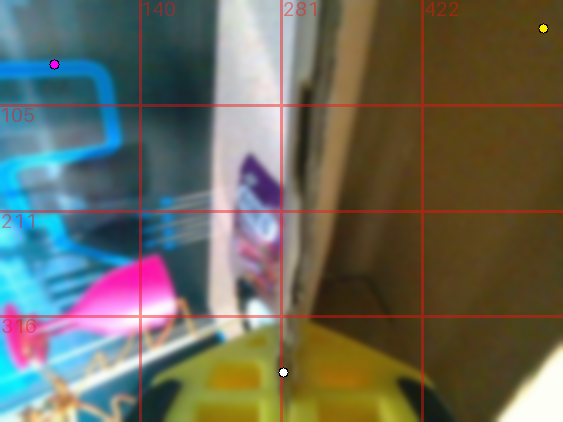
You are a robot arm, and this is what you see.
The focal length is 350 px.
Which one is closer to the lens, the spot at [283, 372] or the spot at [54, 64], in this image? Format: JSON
{"answer": "spot at [283, 372]"}
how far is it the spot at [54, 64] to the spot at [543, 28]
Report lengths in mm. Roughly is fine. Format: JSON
{"answer_mm": 455}
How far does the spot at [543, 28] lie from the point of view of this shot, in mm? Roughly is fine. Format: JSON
{"answer_mm": 158}
